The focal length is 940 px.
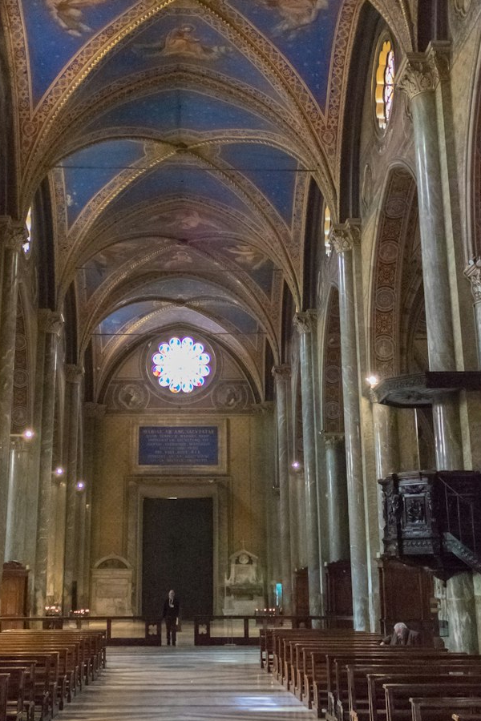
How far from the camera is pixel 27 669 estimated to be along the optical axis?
1004 centimetres

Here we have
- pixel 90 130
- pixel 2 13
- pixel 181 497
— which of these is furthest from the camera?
pixel 181 497

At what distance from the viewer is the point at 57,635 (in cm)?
1578

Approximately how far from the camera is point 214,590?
3965cm

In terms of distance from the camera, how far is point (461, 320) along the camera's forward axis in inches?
536

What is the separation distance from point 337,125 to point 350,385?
5.87 m

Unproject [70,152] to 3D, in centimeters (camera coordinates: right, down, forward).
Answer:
(-409, -502, 2223)

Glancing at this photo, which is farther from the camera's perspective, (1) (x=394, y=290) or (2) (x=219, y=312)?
(2) (x=219, y=312)

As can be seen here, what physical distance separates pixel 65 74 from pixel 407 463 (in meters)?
11.2

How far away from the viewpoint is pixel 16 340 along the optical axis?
2403 cm

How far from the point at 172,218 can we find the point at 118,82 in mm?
8690

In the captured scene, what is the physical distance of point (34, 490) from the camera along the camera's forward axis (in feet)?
84.0

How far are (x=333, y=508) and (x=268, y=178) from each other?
9.17 meters

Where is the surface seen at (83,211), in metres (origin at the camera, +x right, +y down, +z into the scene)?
(-4.51, -4.30, 26.64)

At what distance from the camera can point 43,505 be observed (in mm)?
26723

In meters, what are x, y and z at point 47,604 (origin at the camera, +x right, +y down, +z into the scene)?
(-5.66, 7.13, 27.90)

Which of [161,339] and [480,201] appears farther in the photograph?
[161,339]

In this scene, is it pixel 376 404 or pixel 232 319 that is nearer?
pixel 376 404

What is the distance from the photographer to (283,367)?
33482 millimetres

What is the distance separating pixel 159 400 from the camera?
41553 millimetres

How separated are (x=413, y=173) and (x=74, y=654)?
9.86 metres

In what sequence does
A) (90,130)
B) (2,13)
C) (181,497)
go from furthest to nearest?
(181,497)
(90,130)
(2,13)

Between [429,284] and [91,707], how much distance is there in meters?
7.62
